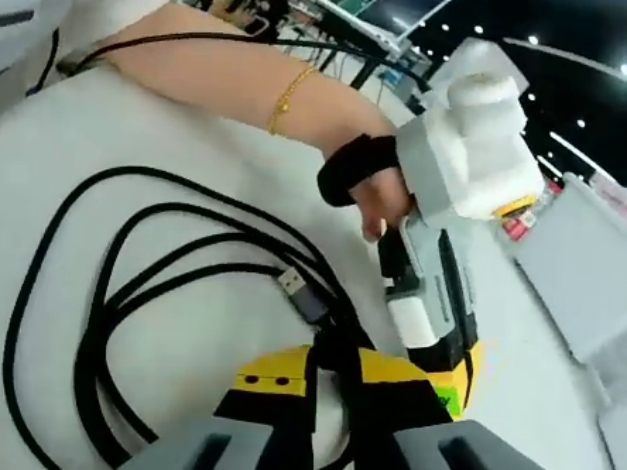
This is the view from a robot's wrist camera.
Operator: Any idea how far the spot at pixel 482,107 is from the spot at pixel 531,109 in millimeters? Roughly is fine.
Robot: 5970 millimeters
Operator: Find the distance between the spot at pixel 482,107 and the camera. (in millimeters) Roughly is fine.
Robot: 113 millimeters
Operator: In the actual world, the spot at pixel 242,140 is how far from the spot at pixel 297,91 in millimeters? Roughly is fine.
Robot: 79 millimeters
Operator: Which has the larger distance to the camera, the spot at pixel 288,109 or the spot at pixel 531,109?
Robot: the spot at pixel 531,109
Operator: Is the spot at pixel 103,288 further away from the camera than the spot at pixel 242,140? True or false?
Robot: false
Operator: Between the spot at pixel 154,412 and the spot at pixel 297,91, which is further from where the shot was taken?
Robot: the spot at pixel 297,91
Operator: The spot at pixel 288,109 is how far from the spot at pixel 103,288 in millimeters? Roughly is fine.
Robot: 167 millimeters
